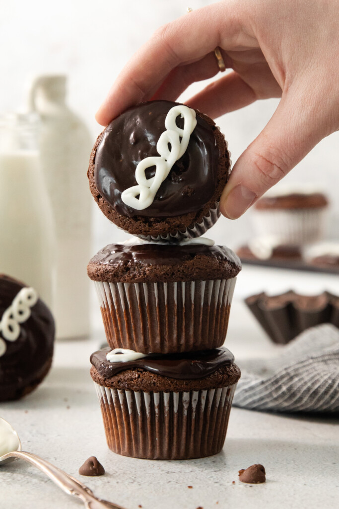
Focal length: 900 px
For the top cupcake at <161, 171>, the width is 6.6 cm.
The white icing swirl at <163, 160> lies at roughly 41.5 cm from the camera.
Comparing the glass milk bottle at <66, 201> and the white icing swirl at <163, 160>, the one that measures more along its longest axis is the glass milk bottle.
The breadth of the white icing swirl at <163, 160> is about 1.3 cm.
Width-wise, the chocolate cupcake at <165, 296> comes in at 6.6 cm.
